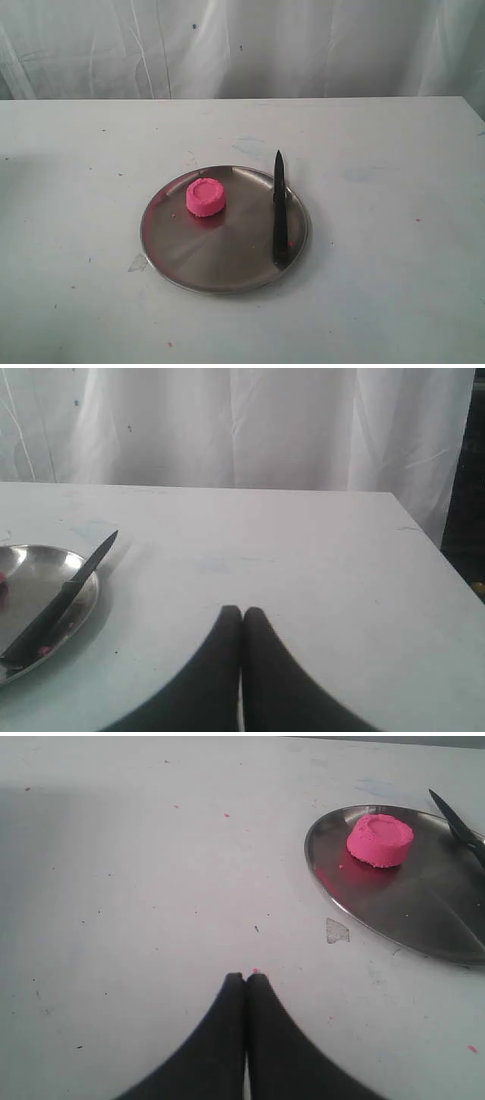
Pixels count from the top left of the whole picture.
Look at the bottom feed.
| range to the dough @ (380, 840) | 39.8 cm |
| true width of the dough @ (380, 840) | 6.3 cm |
